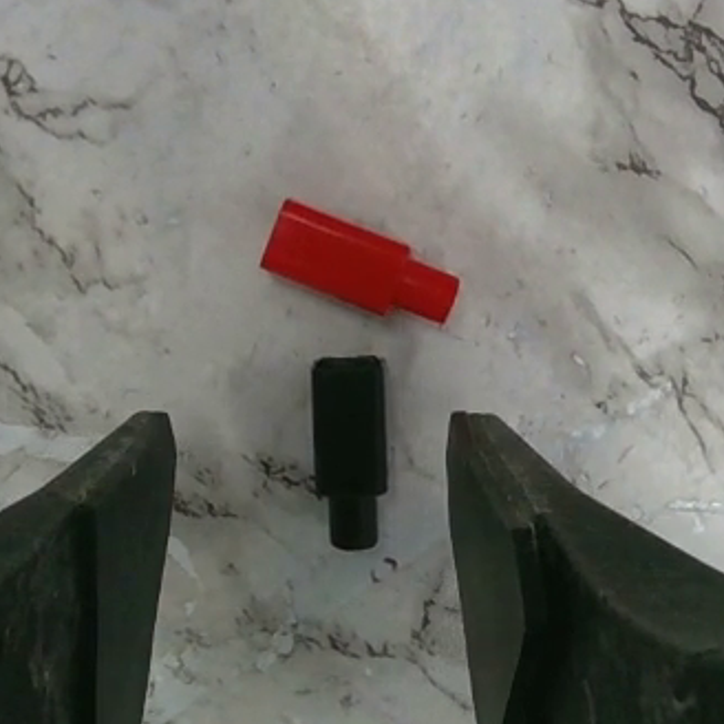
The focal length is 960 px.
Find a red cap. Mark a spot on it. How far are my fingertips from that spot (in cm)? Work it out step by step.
Where the fingertips would meet: at (311, 431), depth ~ 14.9 cm
Red cap: at (325, 252), depth ~ 16.4 cm
Ahead = object depth - fingertip depth = 16.4 - 14.9 = 1.5 cm
Right of the fingertips ~ 0.2 cm
Down from the fingertips ~ -2.9 cm
Distance = sqrt(ahead**2 + right**2 + down**2) = sqrt(1.5**2 + 0.2**2 + (-2.9)**2) = 3.3 cm
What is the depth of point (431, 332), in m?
0.176
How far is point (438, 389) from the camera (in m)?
0.177
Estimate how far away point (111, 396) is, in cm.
18.0
